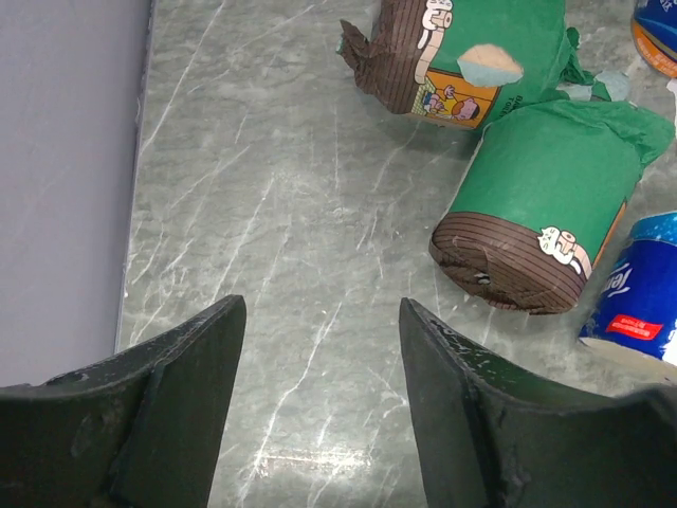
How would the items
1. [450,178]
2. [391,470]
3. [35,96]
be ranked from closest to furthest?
[35,96]
[391,470]
[450,178]

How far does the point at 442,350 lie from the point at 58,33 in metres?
0.373

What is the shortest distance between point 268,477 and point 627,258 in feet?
1.109

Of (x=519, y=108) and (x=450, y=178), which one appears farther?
(x=450, y=178)

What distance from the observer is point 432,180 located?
37.7cm

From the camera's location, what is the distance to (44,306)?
31.4 centimetres

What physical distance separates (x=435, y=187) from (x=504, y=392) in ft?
1.048

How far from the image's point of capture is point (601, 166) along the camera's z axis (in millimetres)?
272

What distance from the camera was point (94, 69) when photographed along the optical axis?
351 mm

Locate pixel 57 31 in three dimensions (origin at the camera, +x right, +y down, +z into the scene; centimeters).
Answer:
(-21.3, -17.2, 31.3)

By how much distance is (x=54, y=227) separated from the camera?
31.8 centimetres

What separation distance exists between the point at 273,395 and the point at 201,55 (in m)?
0.327

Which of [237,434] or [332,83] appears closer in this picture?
[237,434]

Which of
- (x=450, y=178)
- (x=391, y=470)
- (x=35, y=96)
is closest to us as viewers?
(x=35, y=96)

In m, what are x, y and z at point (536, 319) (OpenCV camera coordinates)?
(0.174, 0.054, 0.359)

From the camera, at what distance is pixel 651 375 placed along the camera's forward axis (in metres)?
0.321

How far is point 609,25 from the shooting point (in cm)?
38.9

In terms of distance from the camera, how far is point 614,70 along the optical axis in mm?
383

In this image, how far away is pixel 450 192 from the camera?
376 mm

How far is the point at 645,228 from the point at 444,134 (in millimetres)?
177

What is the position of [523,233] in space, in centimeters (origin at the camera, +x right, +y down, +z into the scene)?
(12.0, -1.5, 26.5)

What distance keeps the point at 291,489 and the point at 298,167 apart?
28.2cm
